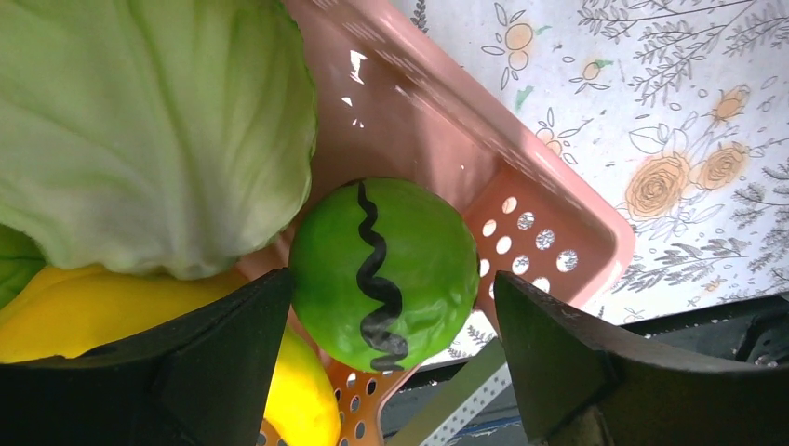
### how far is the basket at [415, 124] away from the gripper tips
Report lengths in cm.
7.6 cm

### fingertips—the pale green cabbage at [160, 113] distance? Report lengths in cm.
9.0 cm

